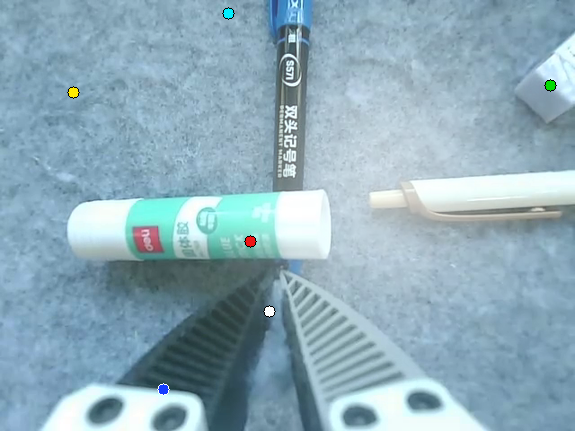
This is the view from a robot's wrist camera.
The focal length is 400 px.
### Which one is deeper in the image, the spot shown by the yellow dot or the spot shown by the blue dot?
The spot shown by the yellow dot sits farther back.

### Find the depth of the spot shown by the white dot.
It's 12.3 cm away.

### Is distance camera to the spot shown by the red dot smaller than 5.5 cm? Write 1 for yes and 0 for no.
0

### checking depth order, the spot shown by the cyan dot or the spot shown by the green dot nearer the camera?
It's the spot shown by the green dot.

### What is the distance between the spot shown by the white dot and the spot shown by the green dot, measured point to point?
~11.2 cm

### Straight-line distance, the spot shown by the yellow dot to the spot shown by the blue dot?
It's about 12.2 cm.

